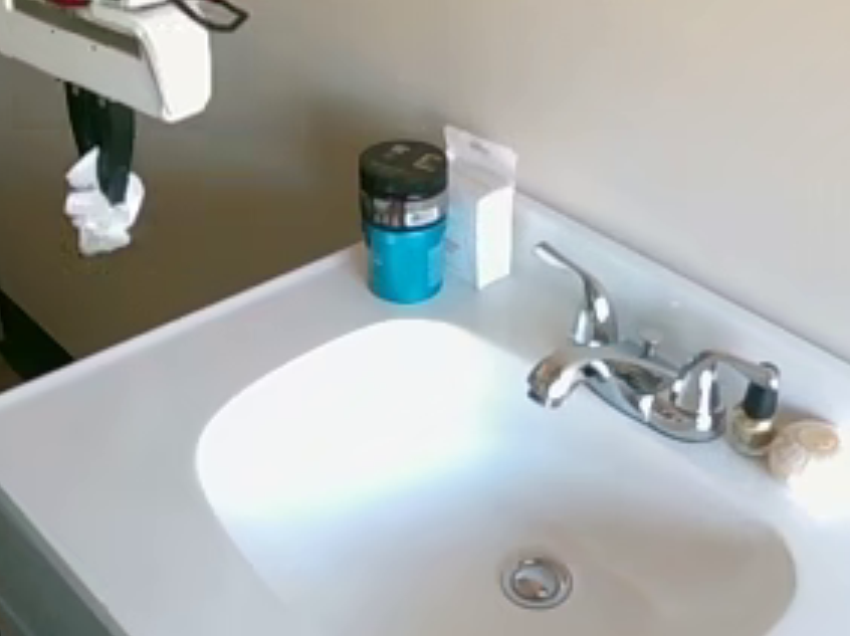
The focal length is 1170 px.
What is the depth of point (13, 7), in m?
0.843
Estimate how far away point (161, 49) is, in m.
0.758
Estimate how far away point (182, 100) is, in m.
0.782
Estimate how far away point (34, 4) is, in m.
0.826
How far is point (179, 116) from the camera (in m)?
0.787
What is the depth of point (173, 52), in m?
0.765
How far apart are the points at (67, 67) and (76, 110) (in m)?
0.037
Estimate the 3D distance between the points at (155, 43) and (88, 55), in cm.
8.2
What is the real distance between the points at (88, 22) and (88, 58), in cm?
2.5
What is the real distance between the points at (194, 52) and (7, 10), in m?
0.171
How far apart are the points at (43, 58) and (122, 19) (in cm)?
11.7
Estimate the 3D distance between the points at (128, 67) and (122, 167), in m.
0.106
